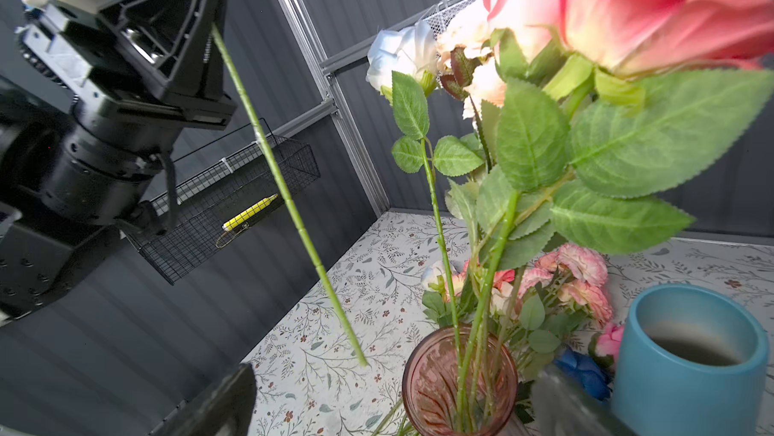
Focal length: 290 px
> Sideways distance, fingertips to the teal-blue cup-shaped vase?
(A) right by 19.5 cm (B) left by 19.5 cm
A
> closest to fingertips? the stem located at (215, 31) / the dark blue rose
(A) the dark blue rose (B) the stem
B
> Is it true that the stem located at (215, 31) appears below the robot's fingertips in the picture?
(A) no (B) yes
A
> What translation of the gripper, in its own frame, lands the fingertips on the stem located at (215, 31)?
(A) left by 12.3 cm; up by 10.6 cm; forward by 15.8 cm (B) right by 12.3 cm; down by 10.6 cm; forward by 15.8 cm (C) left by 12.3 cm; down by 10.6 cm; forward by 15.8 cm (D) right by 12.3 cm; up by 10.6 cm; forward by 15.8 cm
A
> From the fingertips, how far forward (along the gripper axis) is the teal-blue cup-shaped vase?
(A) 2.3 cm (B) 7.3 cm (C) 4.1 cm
B
